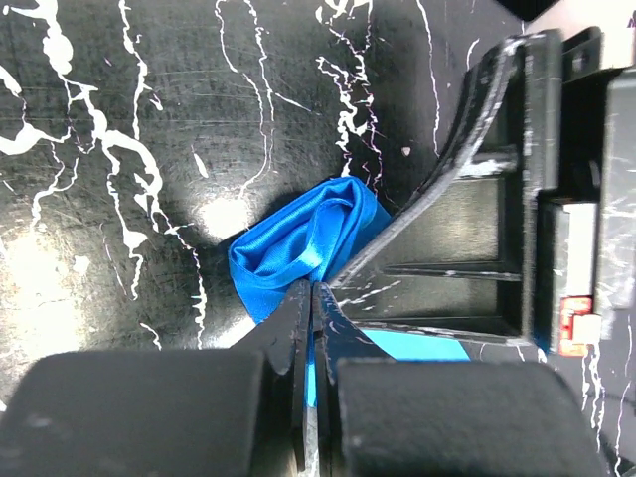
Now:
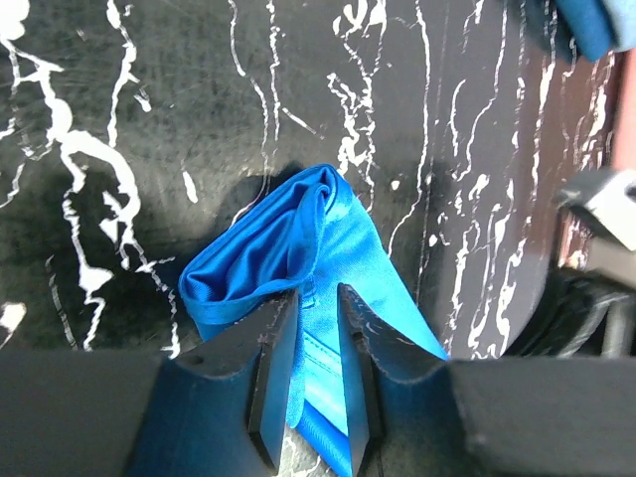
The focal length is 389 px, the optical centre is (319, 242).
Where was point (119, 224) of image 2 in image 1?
[148, 197]
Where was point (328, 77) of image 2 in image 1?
[317, 60]
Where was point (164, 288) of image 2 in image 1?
[188, 247]
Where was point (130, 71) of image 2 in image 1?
[144, 82]
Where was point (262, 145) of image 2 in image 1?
[260, 126]
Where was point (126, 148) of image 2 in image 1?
[148, 139]
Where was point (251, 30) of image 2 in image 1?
[238, 34]
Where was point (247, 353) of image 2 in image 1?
on the gripper
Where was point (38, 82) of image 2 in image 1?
[83, 100]
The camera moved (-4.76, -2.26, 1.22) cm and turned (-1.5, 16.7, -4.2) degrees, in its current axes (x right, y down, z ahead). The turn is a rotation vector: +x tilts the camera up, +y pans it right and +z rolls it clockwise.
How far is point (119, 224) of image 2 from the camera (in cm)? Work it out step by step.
Match in image 1: (148, 197)
Lens distortion: small
Without the rotation = (148, 197) rotated by (1.5, -16.7, 4.2) degrees = (-8, 157)
Shift in x = -8 - 119 = -127 px
Pixels from centre = -8 - 319 = -327 px
Depth = (focal length × move right - pixels from centre × move ahead) / shift = (389 × (-4.76) - (-327) × 1.22) / (-127) = (-1851.64 - (-398.94)) / (-127) = -1452.7 / (-127) = 11.4 cm
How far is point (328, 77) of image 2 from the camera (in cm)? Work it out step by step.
Match in image 1: (317, 60)
Lens distortion: small
Without the rotation = (317, 60) rotated by (1.5, -16.7, 4.2) degrees = (214, 36)
Shift in x = 214 - 328 = -114 px
Pixels from centre = 214 - 319 = -105 px
Depth = (focal length × move right - pixels from centre × move ahead) / shift = (389 × (-4.76) - (-105) × 1.22) / (-114) = (-1851.64 - (-128.1)) / (-114) = -1723.54 / (-114) = 15.1 cm
